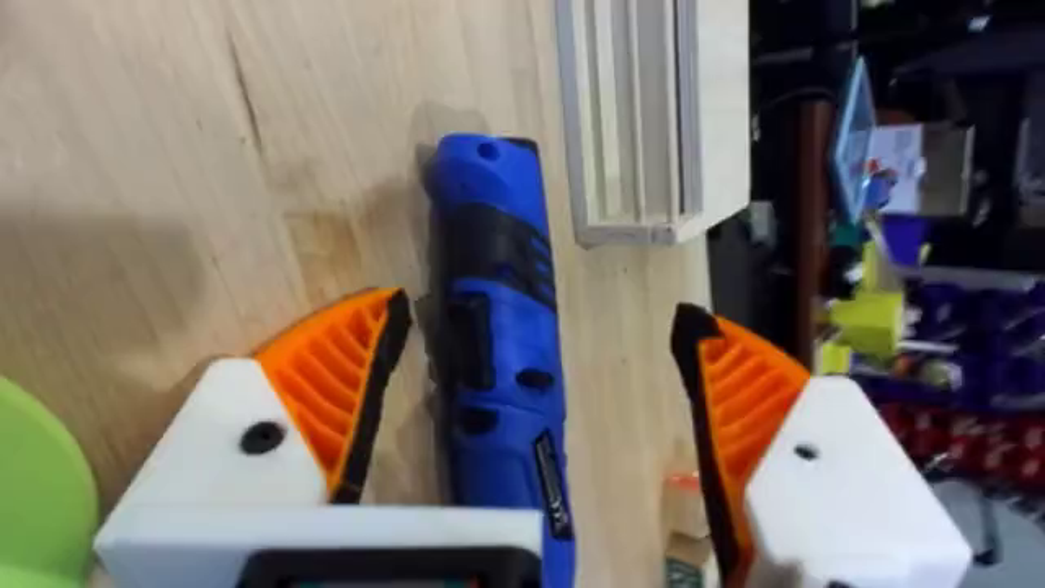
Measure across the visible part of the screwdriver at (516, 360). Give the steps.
Physical span ~ 4.0 cm
Edge pixels: (452, 365), (559, 357)
Span in pixels = sqrt((559 - 452)**2 + (365 - 357)**2) = 107 px
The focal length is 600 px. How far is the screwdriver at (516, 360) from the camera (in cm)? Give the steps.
Distance = focal length * physical span / span in pixels = 600 * 4.0 / 107 = 22.4 cm
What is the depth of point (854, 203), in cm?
124.0
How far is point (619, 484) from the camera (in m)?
0.358
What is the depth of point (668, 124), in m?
0.280
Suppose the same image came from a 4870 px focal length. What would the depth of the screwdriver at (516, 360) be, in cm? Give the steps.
Distance = focal length * physical span / span in pixels = 4870 * 4.0 / 107 = 182.1 cm
